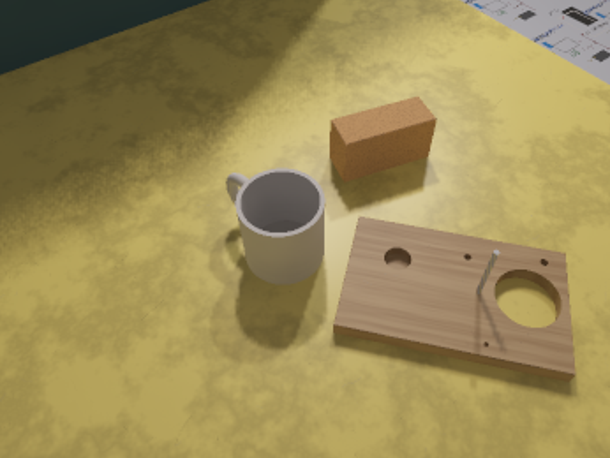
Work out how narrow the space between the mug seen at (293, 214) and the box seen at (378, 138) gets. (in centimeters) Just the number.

6.2

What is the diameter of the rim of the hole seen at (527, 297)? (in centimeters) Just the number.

5.3

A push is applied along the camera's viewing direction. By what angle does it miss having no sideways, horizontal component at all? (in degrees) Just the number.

37

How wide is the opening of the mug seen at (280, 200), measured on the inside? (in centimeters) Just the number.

6.3

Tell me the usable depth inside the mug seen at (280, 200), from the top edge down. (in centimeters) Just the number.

6.6

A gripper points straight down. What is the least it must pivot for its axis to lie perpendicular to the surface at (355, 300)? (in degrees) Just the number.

0

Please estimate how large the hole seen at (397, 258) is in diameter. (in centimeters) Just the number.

2.3

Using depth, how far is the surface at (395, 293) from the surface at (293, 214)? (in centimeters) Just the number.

11.9

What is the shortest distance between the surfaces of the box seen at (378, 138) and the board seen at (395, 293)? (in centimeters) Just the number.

5.3

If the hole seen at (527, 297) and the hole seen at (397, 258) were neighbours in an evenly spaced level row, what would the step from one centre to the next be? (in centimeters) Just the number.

10.9

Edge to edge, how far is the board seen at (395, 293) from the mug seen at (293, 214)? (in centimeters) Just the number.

2.3

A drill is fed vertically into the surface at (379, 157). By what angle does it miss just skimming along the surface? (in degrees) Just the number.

0

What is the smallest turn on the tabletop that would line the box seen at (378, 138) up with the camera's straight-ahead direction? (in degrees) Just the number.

71

